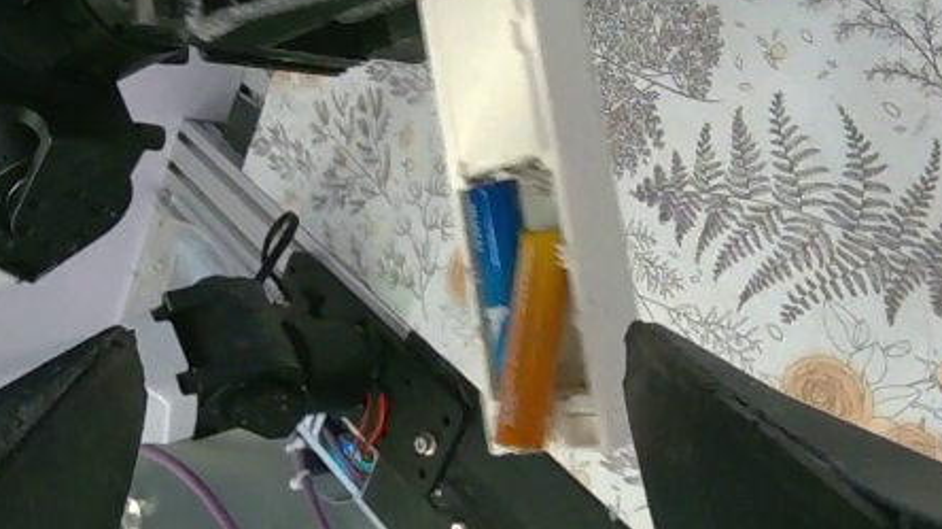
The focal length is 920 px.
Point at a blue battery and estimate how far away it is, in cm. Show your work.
Position in the image: (495, 213)
Edge pixels: (492, 184), (505, 345)
Size in the image = √((505 − 492)² + (345 − 184)²) = 162 px
Physical size ≈ 3.3 cm
Depth = focal length × physical size / size in the image = 920 × 3.3 / 162 = 18.7 cm
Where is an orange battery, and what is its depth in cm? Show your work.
Position in the image: (539, 292)
Edge pixels: (519, 450), (549, 233)
Size in the image = √((549 − 519)² + (450 − 233)²) = 219 px
Physical size ≈ 4.3 cm
Depth = focal length × physical size / size in the image = 920 × 4.3 / 219 = 18.1 cm
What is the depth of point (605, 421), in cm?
17.6
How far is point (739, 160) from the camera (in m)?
0.436
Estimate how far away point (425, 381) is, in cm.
57.2
